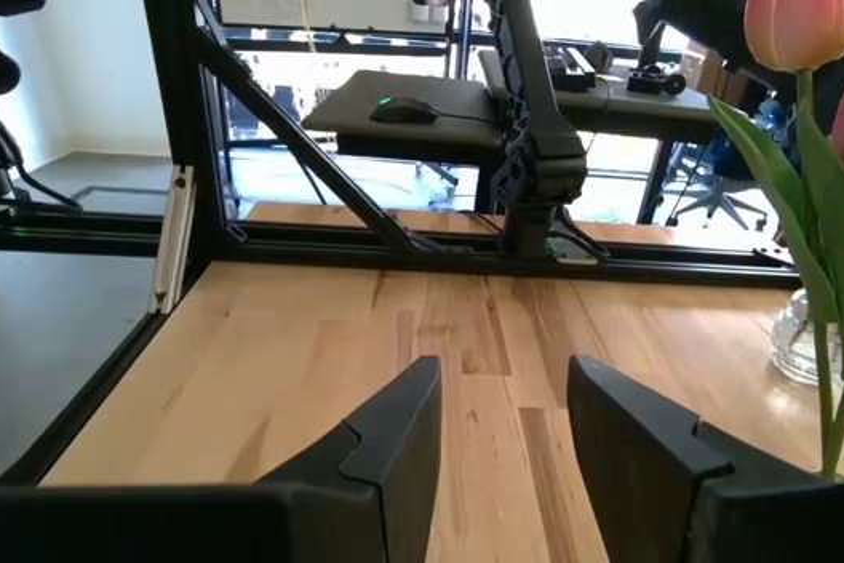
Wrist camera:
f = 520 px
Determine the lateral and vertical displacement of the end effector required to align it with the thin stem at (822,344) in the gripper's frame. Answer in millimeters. 124 millimeters to the right; 32 millimeters down.
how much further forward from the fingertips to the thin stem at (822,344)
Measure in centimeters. 7.9 centimeters.
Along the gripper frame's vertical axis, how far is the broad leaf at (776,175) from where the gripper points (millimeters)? 30 millimeters up.
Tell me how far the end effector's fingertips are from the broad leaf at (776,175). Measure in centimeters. 13.8 centimeters.
